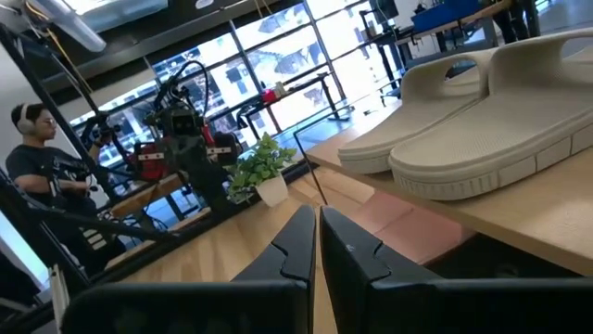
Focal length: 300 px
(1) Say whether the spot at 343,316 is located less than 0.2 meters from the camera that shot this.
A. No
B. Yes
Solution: B
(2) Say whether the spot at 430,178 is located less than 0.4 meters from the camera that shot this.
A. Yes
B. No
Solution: A
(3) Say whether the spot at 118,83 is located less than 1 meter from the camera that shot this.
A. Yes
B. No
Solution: B
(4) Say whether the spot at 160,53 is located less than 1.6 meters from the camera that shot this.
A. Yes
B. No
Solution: B
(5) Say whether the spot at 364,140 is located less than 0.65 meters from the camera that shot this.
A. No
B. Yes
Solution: B
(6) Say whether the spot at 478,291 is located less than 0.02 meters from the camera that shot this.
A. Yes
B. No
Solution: B
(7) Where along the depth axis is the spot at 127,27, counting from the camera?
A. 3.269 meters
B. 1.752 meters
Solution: A
